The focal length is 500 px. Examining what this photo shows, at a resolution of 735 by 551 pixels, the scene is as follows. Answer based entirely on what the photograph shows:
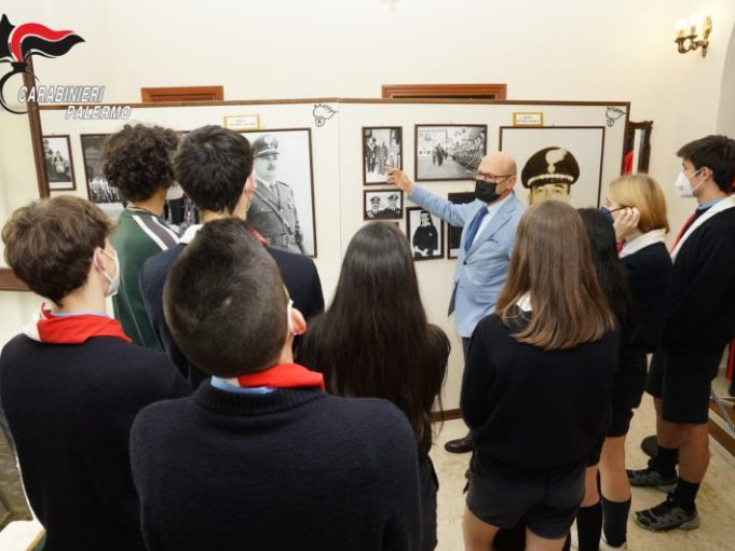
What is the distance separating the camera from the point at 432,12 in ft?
16.0

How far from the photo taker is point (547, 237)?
162 cm

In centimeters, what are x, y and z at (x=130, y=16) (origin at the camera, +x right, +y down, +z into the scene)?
(-223, -243, 471)

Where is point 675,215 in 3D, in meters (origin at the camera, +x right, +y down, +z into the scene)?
(3.03, -0.60, 4.91)

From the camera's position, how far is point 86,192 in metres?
3.17

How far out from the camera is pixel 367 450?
83 cm

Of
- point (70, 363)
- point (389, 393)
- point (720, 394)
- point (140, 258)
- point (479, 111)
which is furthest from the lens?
point (720, 394)

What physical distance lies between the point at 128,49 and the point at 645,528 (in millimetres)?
5588

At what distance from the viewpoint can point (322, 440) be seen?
81cm

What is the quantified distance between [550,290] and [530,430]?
0.47 meters

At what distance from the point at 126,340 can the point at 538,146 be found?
9.78 ft

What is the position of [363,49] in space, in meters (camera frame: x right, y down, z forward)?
(-0.04, -2.23, 4.92)

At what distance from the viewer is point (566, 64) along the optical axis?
16.8ft

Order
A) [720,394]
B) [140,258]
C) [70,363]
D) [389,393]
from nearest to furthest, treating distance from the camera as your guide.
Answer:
[70,363] → [389,393] → [140,258] → [720,394]

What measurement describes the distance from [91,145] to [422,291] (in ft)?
7.58

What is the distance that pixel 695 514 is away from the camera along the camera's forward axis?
277 cm

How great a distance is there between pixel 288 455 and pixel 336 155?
2.60 metres

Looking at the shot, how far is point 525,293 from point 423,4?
13.7ft

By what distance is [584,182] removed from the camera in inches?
140

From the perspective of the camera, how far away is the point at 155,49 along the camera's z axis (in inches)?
188

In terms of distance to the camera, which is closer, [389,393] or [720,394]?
[389,393]

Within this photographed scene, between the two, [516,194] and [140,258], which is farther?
[516,194]

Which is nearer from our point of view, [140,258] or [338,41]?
[140,258]
